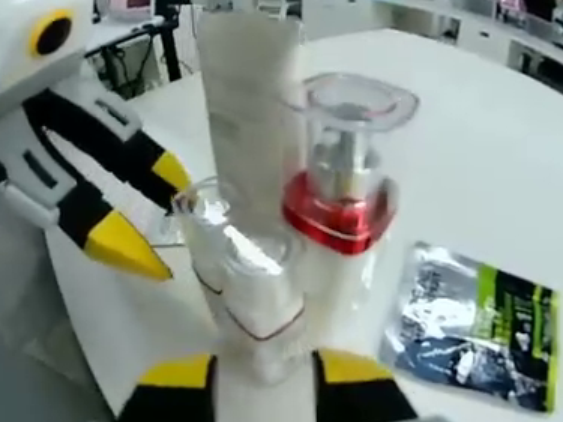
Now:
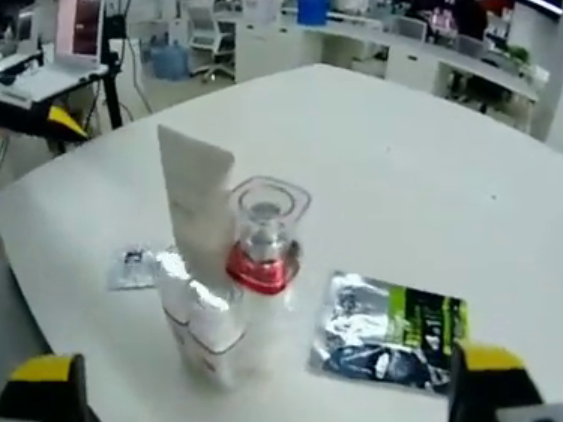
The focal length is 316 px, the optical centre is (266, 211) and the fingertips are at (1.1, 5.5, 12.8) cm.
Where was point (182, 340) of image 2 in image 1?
[217, 315]
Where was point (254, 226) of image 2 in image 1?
[331, 136]
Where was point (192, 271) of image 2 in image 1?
[231, 212]
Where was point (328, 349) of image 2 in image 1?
[403, 340]
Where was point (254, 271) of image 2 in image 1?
[326, 213]
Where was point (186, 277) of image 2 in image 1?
[221, 221]
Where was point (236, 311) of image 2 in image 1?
[292, 276]
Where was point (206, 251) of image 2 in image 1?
[254, 182]
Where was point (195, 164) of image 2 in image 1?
[245, 48]
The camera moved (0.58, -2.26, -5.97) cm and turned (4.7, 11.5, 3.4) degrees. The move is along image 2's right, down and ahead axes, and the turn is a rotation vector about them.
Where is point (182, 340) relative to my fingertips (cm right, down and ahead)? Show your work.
In image 1: (217, 315)
Lens distortion: too large to triangulate
Estimated depth ≈ 20.5 cm
Right of the camera ≈ -6.0 cm
Down from the camera ≈ 9.1 cm
From the fingertips = (right, down, depth) - fingertips = (-6.0, 9.1, 20.5) - (1.1, 5.5, 12.8) = (-7.1, 3.6, 7.7) cm
Between the fingers? no
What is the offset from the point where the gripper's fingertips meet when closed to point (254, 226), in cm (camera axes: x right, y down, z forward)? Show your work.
In image 1: (331, 136)
Lens distortion: small
Corrected for the turn = (331, 136) rotated by (-4.7, -11.5, -3.4) degrees = (263, 162)
Shift in y = 162 - 226 = -64 px
Pixels from centre = 162 - 211 = -49 px
Depth = (focal length * move down - pixels from centre * move ahead) / shift = (316 * (-2.26) - (-49) * (-5.97)) / (-64) = (-714.16 - 292.53) / (-64) = -1006.69 / (-64) = 15.7 cm
Right of the camera = (x - centre x) * depth / focal length = (254 - 266) * 15.7 / 316 = -0.6 cm
Down from the camera = (y - centre y) * depth / focal length = (226 - 211) * 15.7 / 316 = 0.7 cm
From the fingertips = (right, down, depth) - fingertips = (-0.6, 0.7, 15.7) - (1.1, 5.5, 12.8) = (-1.7, -4.8, 2.9) cm
Between the fingers? no
